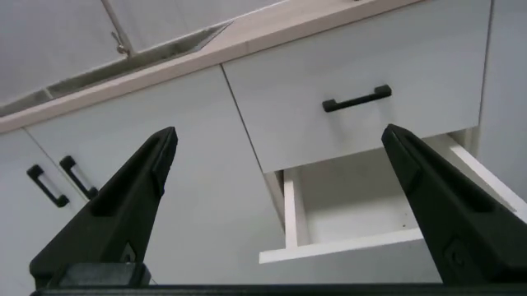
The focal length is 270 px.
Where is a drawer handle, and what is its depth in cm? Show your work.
Position in the image: (332, 106)
Edges: (323, 107), (390, 89)
Size in pixels = sqrt((390 - 323)^2 + (107 - 89)^2) = 69 px
Actual size ≈ 10.3 cm
Depth = focal length * actual size / size in pixels = 270 * 10.3 / 69 = 40.3 cm
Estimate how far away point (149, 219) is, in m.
0.10
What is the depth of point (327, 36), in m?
0.39
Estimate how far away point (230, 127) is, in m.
0.47
